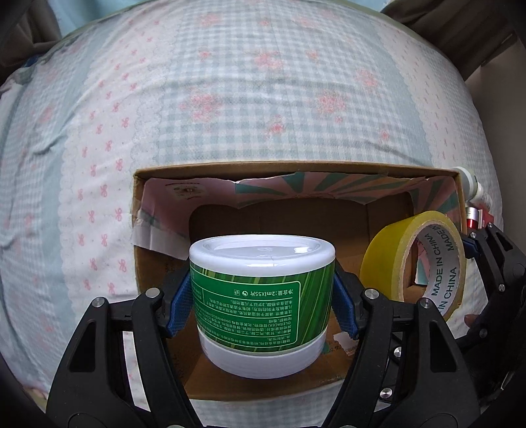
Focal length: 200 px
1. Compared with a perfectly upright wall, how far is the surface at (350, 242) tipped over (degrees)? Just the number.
87
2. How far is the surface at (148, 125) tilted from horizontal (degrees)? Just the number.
0
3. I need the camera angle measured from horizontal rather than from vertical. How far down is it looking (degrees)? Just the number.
83
